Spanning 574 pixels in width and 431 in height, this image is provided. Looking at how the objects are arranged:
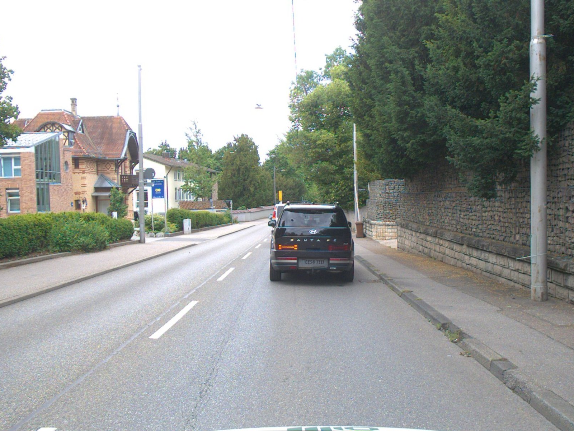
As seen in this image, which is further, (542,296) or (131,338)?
(542,296)

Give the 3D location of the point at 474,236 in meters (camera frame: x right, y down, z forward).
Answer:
(4.34, 0.45, 13.26)

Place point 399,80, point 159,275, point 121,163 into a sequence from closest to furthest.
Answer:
1. point 399,80
2. point 159,275
3. point 121,163

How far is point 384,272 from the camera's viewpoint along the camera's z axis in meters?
14.1

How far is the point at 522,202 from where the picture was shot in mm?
10691

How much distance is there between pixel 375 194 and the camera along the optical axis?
32.0 m

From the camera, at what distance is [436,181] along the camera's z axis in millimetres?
18007

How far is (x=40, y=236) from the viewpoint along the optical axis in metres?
20.0

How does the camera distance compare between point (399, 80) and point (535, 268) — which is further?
point (399, 80)

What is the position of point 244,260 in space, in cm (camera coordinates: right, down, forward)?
(-132, 134, 1819)

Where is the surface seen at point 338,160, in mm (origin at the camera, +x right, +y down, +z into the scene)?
(3979, -4068, 44366)

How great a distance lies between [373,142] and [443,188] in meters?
2.56

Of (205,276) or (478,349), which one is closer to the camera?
(478,349)

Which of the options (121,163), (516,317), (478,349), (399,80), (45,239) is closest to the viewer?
(478,349)

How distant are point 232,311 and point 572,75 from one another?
6.85 m

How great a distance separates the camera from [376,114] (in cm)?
1683

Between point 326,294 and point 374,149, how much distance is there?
8515 millimetres

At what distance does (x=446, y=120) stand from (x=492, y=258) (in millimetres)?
2925

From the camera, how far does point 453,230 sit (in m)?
15.3

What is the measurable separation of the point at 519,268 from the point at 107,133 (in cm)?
5342

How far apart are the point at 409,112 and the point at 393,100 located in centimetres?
48

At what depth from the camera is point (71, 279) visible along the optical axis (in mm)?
14255

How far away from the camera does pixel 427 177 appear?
19166 millimetres
